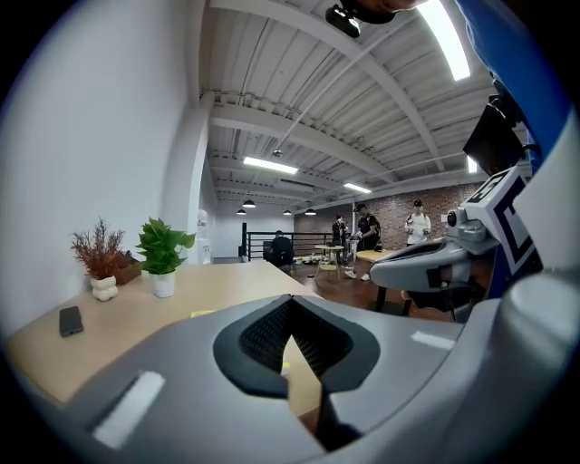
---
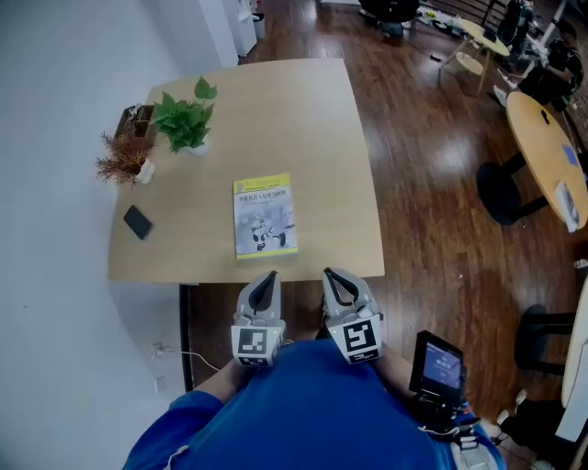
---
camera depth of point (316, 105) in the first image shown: 5.6 feet
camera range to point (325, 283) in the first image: 8.2 feet
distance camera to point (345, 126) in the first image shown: 6.9 feet
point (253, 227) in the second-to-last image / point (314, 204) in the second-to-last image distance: 8.5 feet
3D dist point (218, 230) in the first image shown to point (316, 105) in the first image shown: 16.8 feet
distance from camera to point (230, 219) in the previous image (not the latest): 17.1 feet
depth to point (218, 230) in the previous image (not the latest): 16.7 feet
